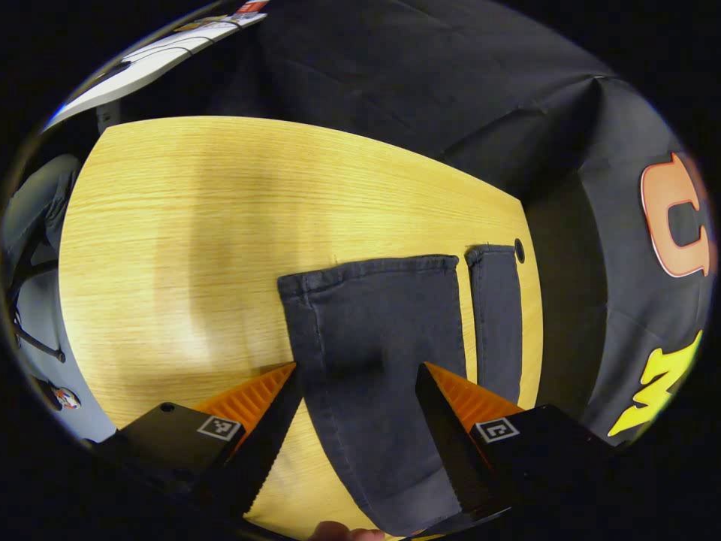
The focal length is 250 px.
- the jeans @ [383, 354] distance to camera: 188 mm.
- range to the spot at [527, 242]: 466 mm.
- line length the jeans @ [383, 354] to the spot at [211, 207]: 182 mm.
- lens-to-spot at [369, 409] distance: 171 mm.
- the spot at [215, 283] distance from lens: 130 mm.
